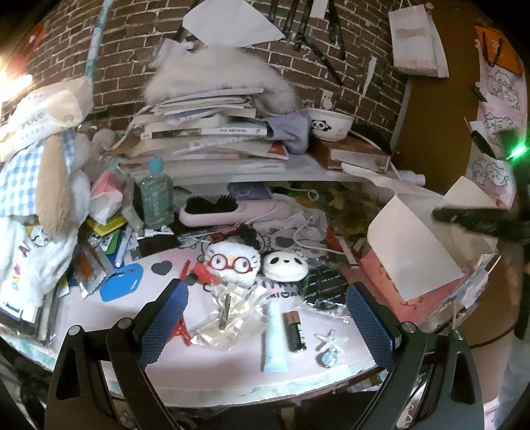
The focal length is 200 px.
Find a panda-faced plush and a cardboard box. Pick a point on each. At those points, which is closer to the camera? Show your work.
Panda-faced plush: at (282, 266), depth ~ 24.7 cm
Cardboard box: at (354, 151), depth ~ 36.4 cm
Compare the depths: 24.7 < 36.4
Answer: panda-faced plush
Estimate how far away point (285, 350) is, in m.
0.183
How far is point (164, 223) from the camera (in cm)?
29.7
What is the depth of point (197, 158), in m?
0.331
